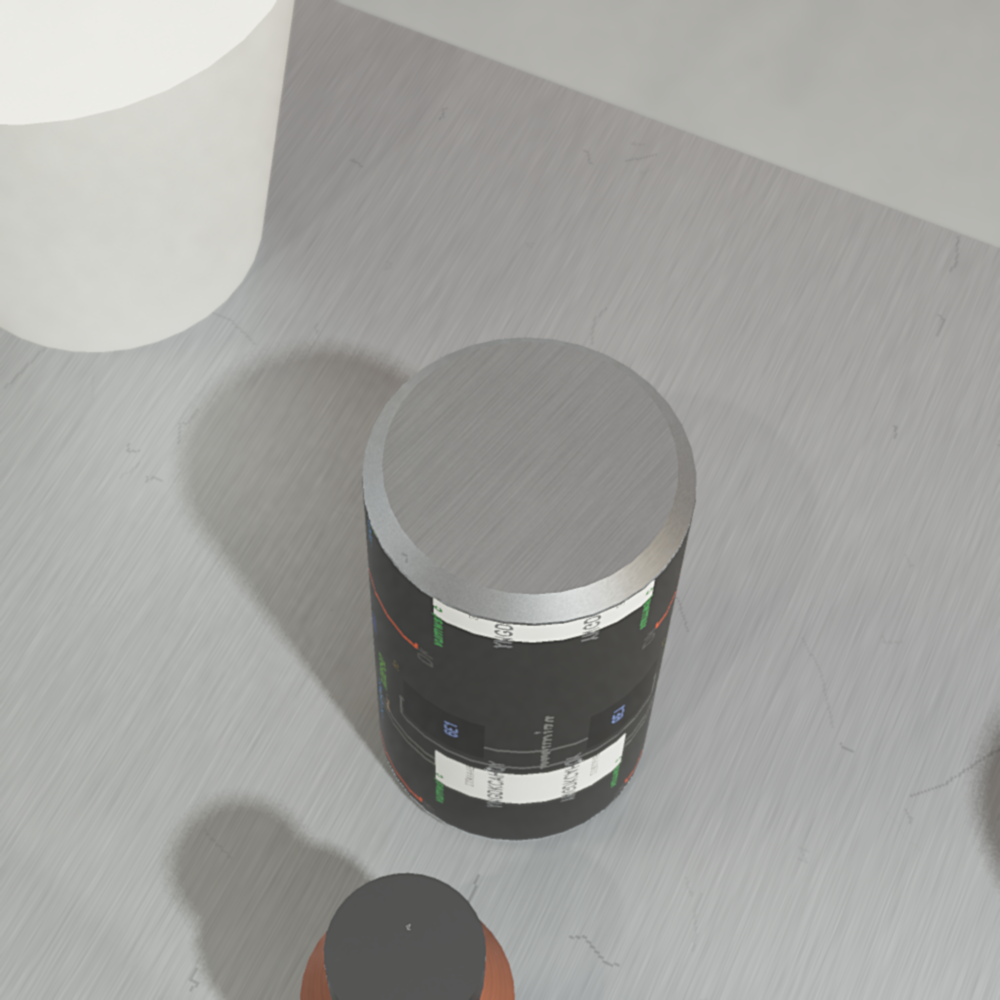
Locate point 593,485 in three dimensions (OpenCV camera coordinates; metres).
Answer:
(0.018, -0.003, 0.387)

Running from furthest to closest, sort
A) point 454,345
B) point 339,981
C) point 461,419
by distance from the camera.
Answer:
point 454,345 > point 461,419 > point 339,981

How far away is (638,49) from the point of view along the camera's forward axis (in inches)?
56.84

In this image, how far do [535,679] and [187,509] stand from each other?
0.158 metres

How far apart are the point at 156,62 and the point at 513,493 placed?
0.464ft

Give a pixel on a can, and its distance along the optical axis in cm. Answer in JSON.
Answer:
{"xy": [522, 580], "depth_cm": 37.6}

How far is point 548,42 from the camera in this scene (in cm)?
144.5

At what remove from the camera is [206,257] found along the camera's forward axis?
52.6 cm

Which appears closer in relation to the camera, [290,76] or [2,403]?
[2,403]

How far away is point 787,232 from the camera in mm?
575

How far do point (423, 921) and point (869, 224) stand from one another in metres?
0.287

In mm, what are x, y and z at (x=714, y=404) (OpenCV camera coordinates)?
(59, -26, 544)

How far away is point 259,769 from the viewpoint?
0.487 m

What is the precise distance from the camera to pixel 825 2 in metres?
1.472

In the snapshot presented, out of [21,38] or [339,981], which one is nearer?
[339,981]

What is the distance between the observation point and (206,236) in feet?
1.692

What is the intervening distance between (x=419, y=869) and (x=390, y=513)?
0.125m

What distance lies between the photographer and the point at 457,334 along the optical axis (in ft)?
1.818
